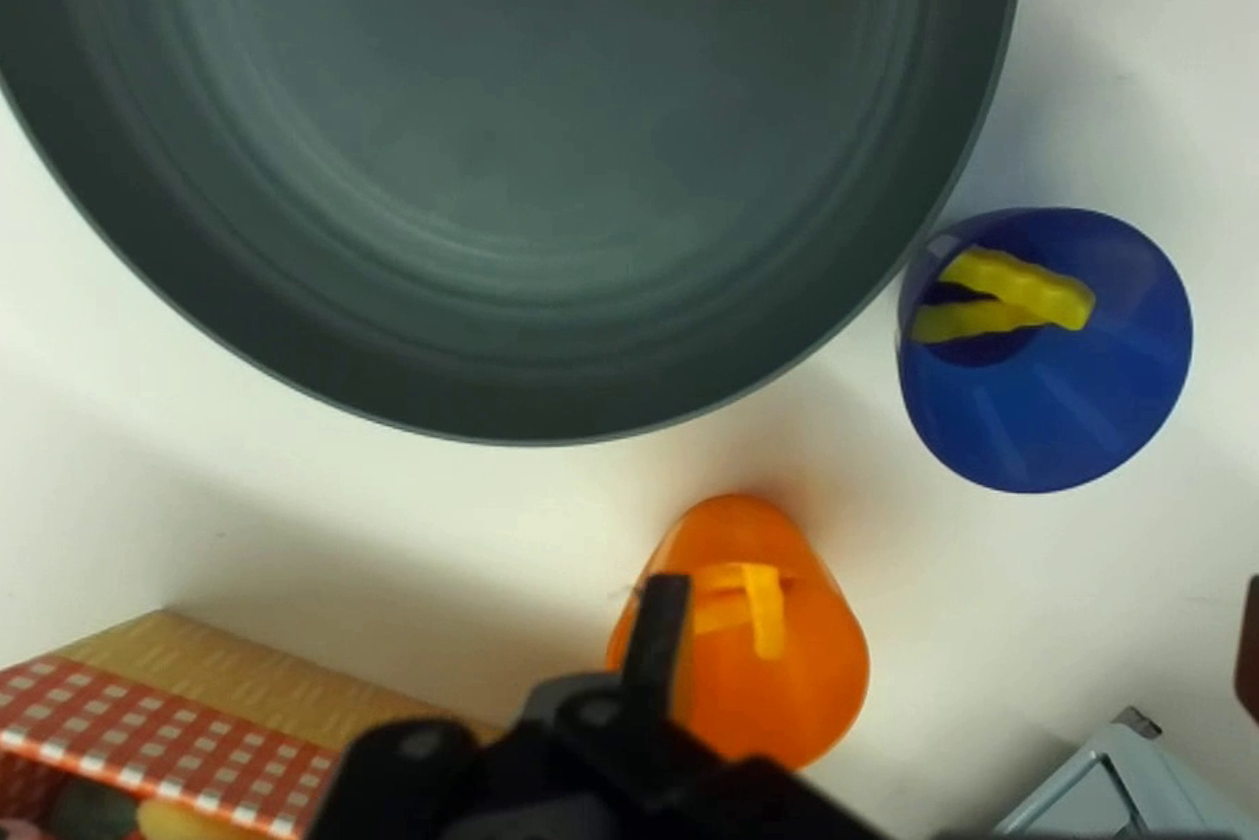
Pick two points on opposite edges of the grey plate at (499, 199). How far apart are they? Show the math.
Physical size ≈ 21.7 cm
Edges: (78, 210), (940, 210)
Size in pixels = 940 - 78 = 862 px
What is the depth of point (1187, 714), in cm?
40.2
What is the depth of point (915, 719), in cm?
39.7
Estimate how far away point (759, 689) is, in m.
0.34
